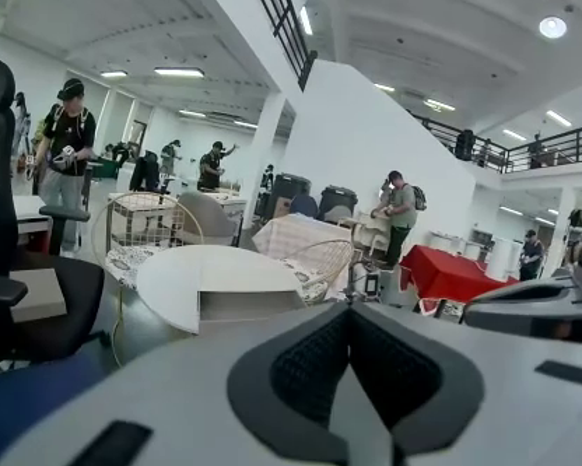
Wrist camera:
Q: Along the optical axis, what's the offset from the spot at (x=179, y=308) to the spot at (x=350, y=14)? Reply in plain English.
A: The distance from the camera to the spot at (x=350, y=14) exceeds that to the spot at (x=179, y=308) by 3.25 m.
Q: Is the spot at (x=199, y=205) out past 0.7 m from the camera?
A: yes
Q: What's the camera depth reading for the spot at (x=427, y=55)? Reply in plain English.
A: The spot at (x=427, y=55) sits 3.92 m from the camera.
